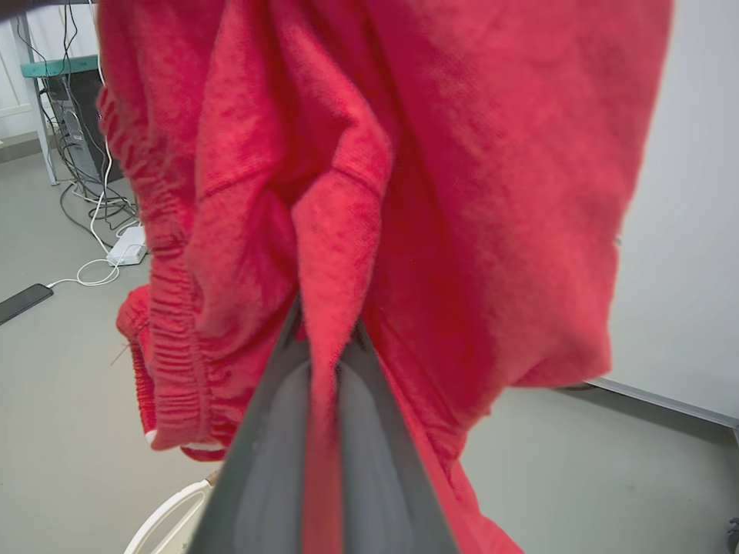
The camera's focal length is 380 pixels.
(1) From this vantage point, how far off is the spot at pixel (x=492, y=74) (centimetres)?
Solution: 6.7
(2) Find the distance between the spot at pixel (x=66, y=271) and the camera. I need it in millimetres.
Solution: 993
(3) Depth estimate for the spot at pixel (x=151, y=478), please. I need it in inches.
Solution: 21.5
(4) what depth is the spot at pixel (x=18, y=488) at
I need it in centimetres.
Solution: 51.4
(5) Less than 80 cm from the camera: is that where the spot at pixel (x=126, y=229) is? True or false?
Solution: false
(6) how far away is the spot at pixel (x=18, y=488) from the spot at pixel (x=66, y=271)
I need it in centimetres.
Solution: 68.1
